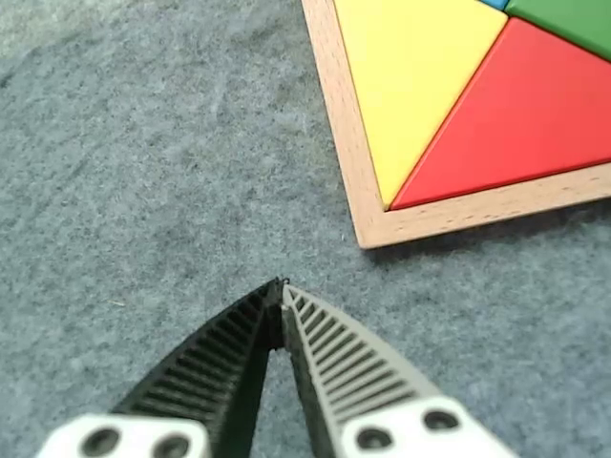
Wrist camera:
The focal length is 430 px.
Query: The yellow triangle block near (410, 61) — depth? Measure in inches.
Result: 5.2
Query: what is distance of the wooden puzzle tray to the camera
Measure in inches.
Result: 4.9
